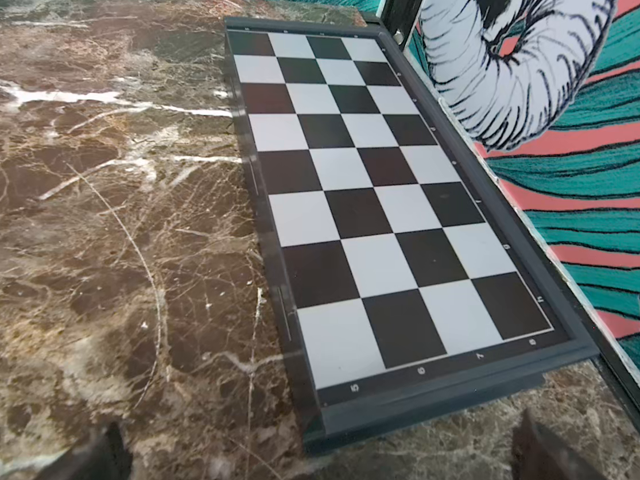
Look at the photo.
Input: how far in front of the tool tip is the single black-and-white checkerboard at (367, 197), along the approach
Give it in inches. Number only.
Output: 4.5
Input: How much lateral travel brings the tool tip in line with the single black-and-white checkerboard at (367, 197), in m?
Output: 0.025 right
